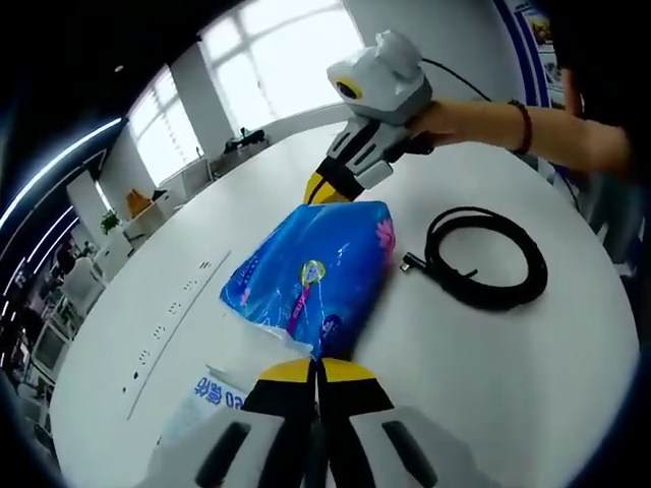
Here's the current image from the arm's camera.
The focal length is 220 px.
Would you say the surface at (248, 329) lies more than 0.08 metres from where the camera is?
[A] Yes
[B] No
[A]
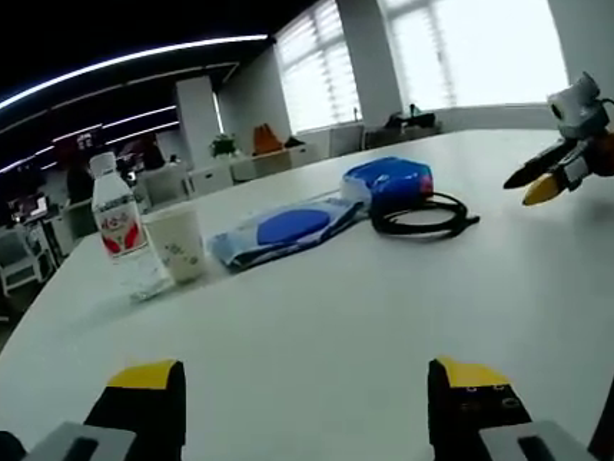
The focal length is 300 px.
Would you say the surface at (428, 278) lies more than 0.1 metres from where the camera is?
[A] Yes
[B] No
[A]
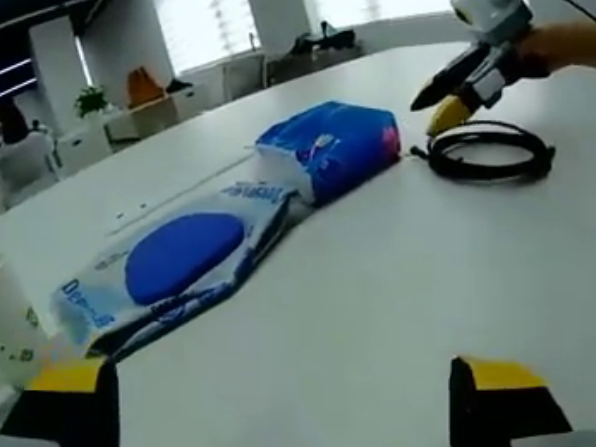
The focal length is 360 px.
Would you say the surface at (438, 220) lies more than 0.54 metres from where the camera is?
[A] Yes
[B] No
[B]
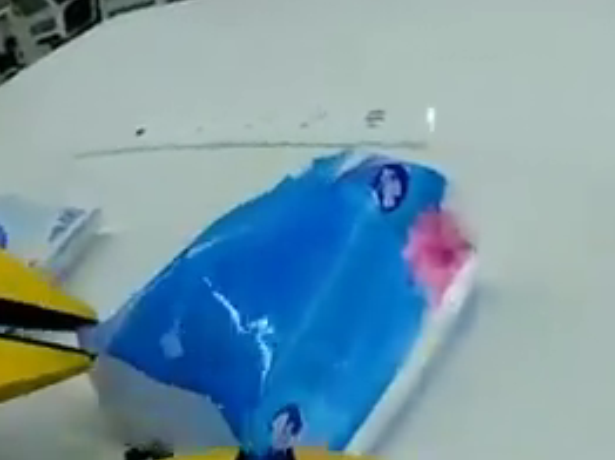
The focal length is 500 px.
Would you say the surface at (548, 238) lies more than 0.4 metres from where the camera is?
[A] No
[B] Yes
[A]
